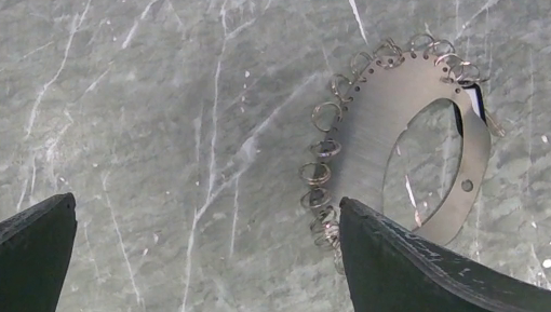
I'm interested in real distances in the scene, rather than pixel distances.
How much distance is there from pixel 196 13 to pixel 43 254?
296mm

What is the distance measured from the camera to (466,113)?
37.7 cm

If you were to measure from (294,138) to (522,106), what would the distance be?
0.184 metres

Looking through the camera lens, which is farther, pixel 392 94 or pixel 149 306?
pixel 392 94

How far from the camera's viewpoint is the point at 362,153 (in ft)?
1.188

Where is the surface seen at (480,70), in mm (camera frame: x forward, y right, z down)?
(392, 163, -69)

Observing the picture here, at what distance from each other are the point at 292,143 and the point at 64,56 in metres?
0.194

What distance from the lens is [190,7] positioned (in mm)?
378

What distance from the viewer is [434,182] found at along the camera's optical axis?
0.366 m

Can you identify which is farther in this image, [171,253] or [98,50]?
[98,50]

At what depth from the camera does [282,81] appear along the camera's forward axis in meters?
0.371

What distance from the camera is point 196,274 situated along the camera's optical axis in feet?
1.086

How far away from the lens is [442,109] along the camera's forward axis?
0.381 m

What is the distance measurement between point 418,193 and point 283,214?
4.06 inches

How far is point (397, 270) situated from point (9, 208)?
1.035 feet

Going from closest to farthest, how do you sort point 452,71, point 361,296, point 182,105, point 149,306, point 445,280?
1. point 445,280
2. point 361,296
3. point 149,306
4. point 182,105
5. point 452,71

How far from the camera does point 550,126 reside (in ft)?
1.271

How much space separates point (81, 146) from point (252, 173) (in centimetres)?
13.2

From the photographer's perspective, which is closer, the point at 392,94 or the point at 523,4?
the point at 392,94

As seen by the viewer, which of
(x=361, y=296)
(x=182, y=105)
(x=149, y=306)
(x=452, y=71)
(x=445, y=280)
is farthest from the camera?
(x=452, y=71)

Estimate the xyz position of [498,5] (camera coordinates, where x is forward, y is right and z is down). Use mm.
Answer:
(408, 185, -126)

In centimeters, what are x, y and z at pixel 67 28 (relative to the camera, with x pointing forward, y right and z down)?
(36.2, -16.9, -10.4)

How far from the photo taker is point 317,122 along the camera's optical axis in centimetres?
36.8
